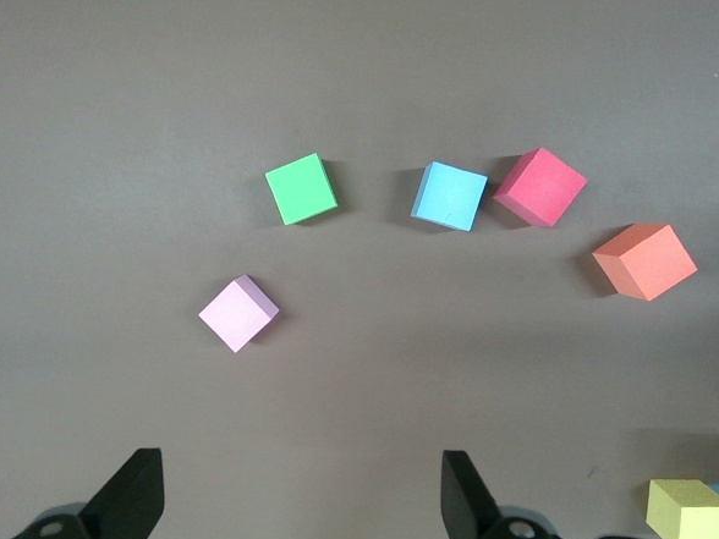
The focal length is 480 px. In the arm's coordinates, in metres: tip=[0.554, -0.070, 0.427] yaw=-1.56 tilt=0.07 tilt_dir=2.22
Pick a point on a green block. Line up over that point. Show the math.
Green block: at (298, 183)
Going straight down, the gripper lands at: (341, 304)
Offset right in the image ≈ -0.042 m
Offset up in the image ≈ 0.140 m
Image right, in the arm's axes = (cos(yaw), sin(yaw)) = (cos(-1.56), sin(-1.56)) = (0.011, -1.000)
Image up, in the arm's axes = (-sin(yaw), cos(yaw)) = (1.000, 0.011)
Move = offset right * image right + offset up * image up = -0.042 * (0.011, -1.000) + 0.140 * (1.000, 0.011) = (0.140, 0.044) m
Target = tip + move = (0.554, -0.070) + (0.140, 0.044) = (0.694, -0.026) m
Distance to move = sqrt(0.140^2 + 0.044^2) = 0.147 m
Lined up before the move (within 0.02 m)? 0.147 >= 0.02, so no
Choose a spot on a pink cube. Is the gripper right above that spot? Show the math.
Pink cube: at (541, 186)
Going straight down, the gripper lands at: (341, 304)
Offset right in the image ≈ 0.214 m
Offset up in the image ≈ 0.134 m
Image right, in the arm's axes = (cos(yaw), sin(yaw)) = (cos(-1.56), sin(-1.56)) = (0.011, -1.000)
Image up, in the arm's axes = (-sin(yaw), cos(yaw)) = (1.000, 0.011)
Move = offset right * image right + offset up * image up = 0.214 * (0.011, -1.000) + 0.134 * (1.000, 0.011) = (0.136, -0.213) m
Target = tip + move = (0.554, -0.070) + (0.136, -0.213) = (0.690, -0.283) m
Distance to move = sqrt(0.136^2 + (-0.213)^2) = 0.253 m
Lined up (within 0.02 m)? 0.253 >= 0.02, so no
